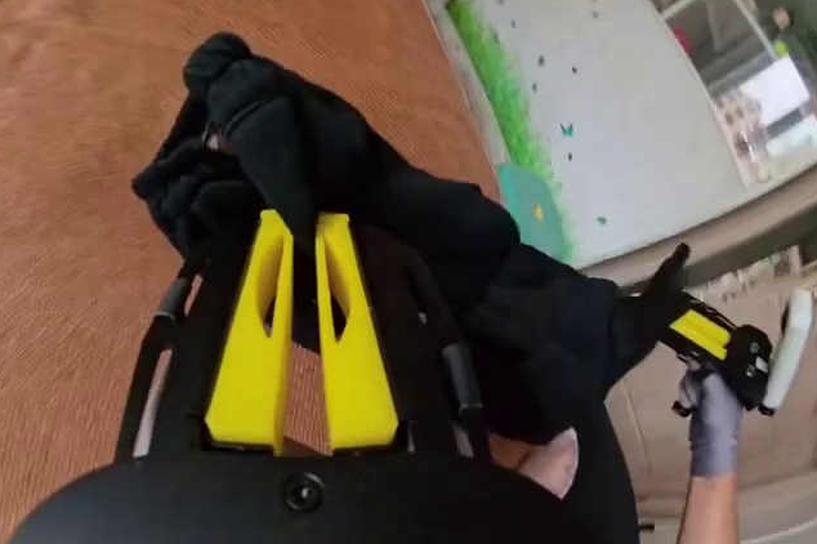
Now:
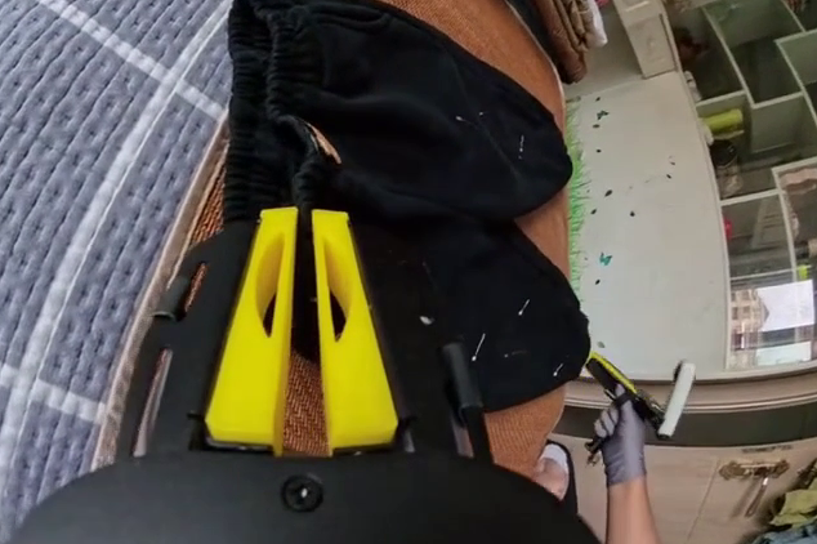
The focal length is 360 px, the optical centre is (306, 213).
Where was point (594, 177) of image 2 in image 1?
[521, 51]
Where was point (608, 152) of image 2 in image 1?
[524, 20]
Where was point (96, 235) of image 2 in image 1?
out of view
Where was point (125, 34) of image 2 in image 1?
out of view
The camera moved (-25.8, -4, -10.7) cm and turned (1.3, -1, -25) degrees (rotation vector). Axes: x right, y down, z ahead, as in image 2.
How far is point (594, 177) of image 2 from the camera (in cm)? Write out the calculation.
Same point in image 1: (521, 51)
Lens distortion: too large to triangulate
Depth by eye ≈ 156.4 cm
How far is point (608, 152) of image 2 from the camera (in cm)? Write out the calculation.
Same point in image 1: (524, 20)
Lens distortion: too large to triangulate
Depth by eye ≈ 153.2 cm
